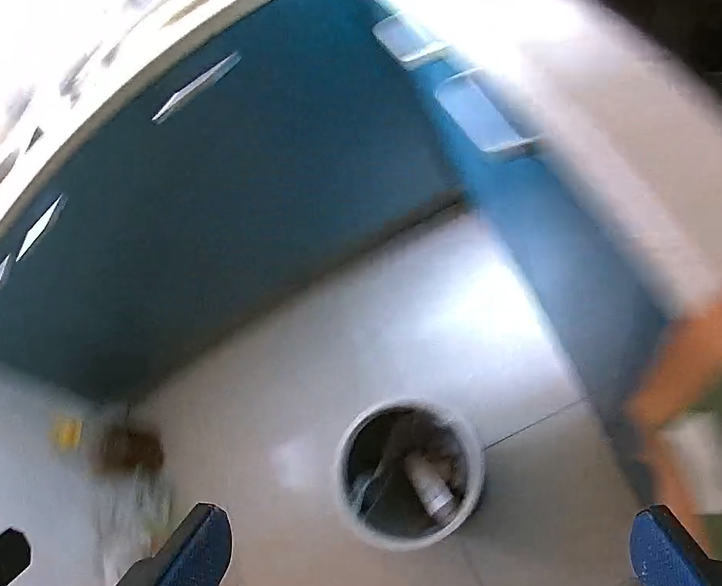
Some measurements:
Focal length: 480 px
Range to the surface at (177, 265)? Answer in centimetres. Roughly 105.6 centimetres.
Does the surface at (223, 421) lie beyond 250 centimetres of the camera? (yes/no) No.
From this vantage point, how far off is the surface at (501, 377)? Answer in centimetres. Roughly 100.3 centimetres.
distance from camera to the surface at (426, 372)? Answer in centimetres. Roughly 108.1 centimetres.
